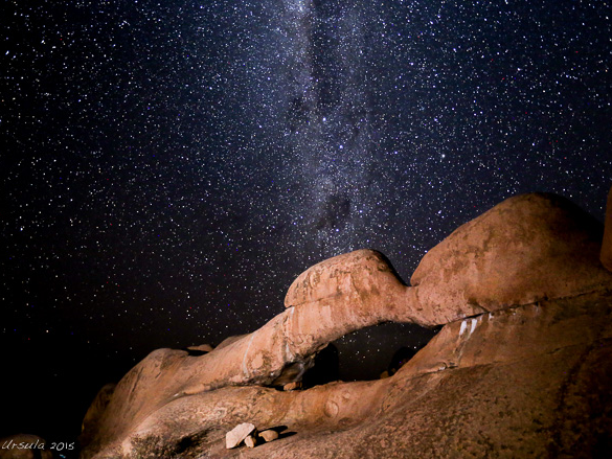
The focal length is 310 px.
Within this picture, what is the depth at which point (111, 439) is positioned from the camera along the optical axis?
7076 mm

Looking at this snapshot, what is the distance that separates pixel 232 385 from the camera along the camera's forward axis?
5.91 metres

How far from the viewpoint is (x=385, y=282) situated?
440 cm

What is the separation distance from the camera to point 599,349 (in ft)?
7.75

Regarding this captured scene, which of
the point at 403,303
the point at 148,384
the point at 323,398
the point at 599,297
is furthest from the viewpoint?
the point at 148,384

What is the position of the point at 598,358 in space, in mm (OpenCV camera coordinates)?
(2237, 985, 2292)

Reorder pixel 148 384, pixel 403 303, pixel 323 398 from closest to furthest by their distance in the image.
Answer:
1. pixel 403 303
2. pixel 323 398
3. pixel 148 384

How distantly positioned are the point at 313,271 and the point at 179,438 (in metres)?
3.56

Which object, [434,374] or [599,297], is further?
[434,374]

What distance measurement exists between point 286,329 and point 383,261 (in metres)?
2.11

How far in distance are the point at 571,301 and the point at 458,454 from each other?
1813 mm

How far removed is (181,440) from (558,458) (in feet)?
17.5

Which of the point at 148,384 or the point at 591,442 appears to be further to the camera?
the point at 148,384

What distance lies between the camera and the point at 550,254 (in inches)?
121

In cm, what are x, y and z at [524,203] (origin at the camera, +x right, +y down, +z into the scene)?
(242, -28, 335)

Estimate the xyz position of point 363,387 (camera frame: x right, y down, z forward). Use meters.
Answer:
(0.87, 2.39, 4.65)

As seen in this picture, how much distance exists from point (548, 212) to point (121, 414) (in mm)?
9225

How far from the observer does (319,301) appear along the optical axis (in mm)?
5060

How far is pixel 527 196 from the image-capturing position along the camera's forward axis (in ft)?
11.2

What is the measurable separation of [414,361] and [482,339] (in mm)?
1132

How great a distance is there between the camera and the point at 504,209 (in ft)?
11.3

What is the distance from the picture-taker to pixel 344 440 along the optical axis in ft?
11.2

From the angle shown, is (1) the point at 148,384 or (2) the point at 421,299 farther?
(1) the point at 148,384
